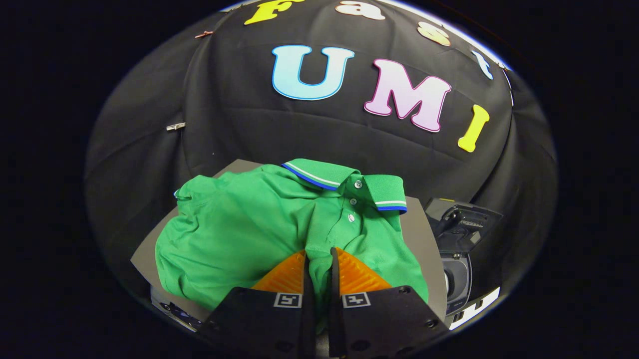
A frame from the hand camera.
Operator: which is deeper the point at (367, 106) or the point at (315, 143)
Robot: the point at (315, 143)
Operator: Depth estimate for the point at (359, 268), please. Report lengths in cm.
Robot: 10.1 centimetres
Operator: Distance of the point at (395, 114) from the lens? Report lengths in cm.
Robot: 57.3 centimetres
Operator: How far is the point at (408, 128) from me, looking through this camera? Report lengths in cm.
Robot: 59.8 centimetres
Operator: I'd like the distance from the camera to the point at (347, 158). Report lengths in cm.
Robot: 72.6 centimetres
